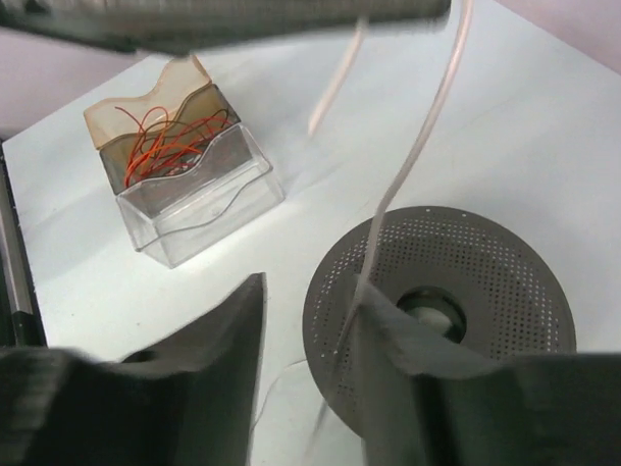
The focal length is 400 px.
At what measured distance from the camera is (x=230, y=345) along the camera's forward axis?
86mm

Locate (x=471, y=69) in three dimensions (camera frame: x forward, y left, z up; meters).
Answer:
(0.490, -0.198, 0.201)

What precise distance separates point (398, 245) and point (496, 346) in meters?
0.106

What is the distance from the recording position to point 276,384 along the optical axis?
0.369 meters

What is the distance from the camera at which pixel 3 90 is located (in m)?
0.619

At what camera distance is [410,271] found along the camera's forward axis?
0.325m

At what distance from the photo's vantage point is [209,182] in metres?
0.484

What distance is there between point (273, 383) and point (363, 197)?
0.214 meters

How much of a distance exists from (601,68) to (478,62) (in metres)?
0.131

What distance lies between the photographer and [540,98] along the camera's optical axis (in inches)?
17.76

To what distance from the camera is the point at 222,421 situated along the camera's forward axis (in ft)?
0.258

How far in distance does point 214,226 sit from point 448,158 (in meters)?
0.268

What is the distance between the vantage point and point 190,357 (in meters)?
0.075

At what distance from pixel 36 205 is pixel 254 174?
31.7cm

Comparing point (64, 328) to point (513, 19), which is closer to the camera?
point (64, 328)

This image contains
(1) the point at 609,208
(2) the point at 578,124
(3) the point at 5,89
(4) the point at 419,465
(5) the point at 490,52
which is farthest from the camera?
(3) the point at 5,89

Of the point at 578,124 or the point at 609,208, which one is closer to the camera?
the point at 609,208

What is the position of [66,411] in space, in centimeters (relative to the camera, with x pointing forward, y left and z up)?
(3.5, 2.2, -1.6)

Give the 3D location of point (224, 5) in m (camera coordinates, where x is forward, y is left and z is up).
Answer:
(0.079, 0.017, 0.045)

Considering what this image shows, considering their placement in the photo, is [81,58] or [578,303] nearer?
[578,303]

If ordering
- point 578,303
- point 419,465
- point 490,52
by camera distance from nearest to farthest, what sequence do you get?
point 419,465 → point 578,303 → point 490,52

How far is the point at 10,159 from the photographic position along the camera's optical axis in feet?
1.964
